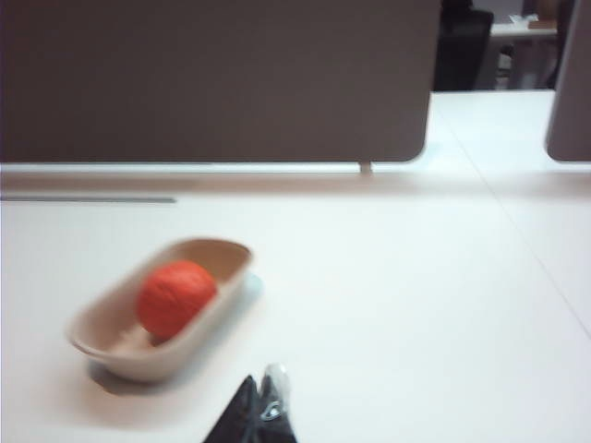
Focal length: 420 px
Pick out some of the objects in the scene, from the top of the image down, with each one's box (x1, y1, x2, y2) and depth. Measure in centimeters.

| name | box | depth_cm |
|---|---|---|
| black office chair | [433, 0, 494, 91] | 158.6 |
| dark gray desk divider | [1, 0, 440, 162] | 74.6 |
| beige oval bowl | [67, 239, 252, 382] | 39.1 |
| red ball | [136, 260, 217, 339] | 36.7 |

